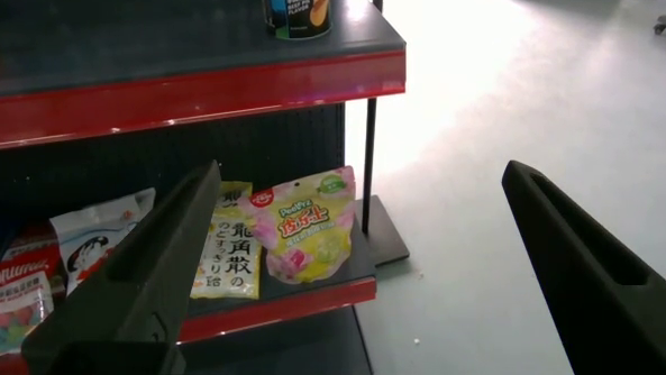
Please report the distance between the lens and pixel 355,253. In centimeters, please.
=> about 69.1 cm
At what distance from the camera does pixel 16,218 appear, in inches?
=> about 28.8 in
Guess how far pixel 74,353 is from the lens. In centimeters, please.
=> about 6.1 cm
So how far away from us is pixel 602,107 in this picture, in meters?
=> about 1.988 m
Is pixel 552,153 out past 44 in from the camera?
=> yes
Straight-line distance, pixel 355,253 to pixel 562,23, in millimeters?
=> about 2786 mm
